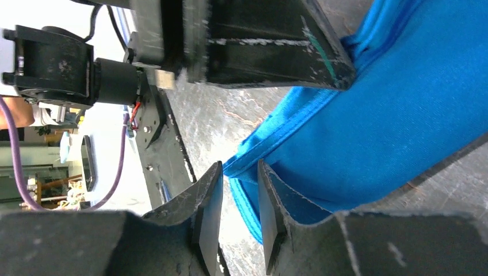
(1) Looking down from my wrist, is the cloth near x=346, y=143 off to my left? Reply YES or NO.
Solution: NO
